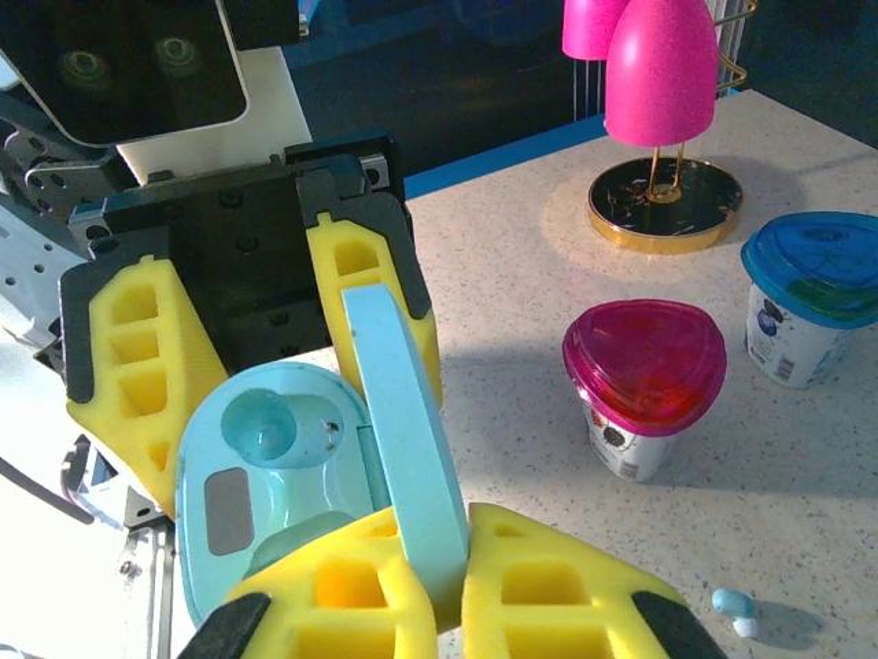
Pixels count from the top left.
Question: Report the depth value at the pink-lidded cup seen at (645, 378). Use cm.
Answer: 31.4cm

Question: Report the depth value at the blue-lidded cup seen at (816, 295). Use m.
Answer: 0.340m

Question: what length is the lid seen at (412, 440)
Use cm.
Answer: 5.0cm

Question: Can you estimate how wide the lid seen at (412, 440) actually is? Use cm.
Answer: 1.0cm

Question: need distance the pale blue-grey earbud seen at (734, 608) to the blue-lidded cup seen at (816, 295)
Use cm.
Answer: 19.9cm

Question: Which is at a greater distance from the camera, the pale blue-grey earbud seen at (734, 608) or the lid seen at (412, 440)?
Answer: the pale blue-grey earbud

